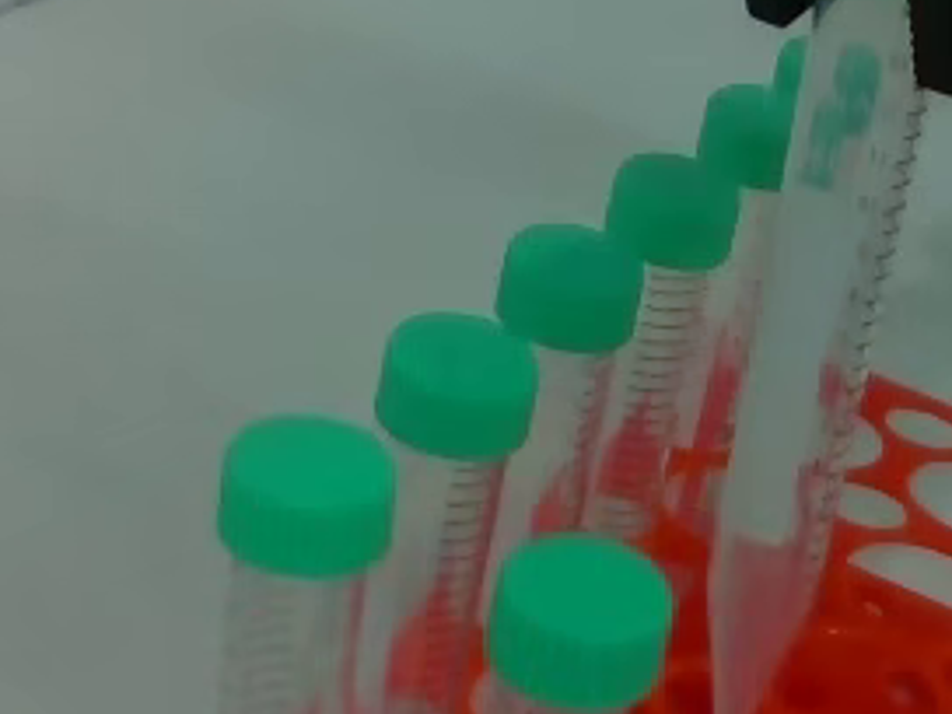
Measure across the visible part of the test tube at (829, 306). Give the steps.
Actual size ≈ 1.7 cm
Opposite edges: (762, 293), (875, 315)
Size in pixels = √((875 − 762)² + (315 − 293)²) = 115 px
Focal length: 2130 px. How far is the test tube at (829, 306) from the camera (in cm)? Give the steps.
Distance = focal length × actual size / size in pixels = 2130 × 1.7 / 115 = 31.5 cm
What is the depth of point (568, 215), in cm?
58.9
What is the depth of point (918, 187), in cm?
65.1
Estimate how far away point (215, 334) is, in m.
0.50
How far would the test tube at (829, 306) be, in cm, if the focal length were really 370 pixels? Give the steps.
Distance = focal length × actual size / size in pixels = 370 × 1.7 / 115 = 5.5 cm
